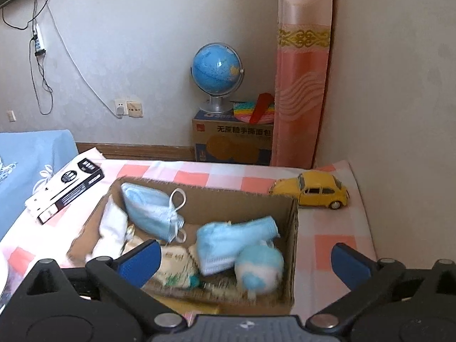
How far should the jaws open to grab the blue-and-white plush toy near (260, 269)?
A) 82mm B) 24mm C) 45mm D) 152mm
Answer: C
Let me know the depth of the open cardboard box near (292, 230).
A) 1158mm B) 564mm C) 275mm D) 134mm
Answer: C
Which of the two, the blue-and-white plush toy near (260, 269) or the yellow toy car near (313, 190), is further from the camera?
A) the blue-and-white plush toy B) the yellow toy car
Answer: B
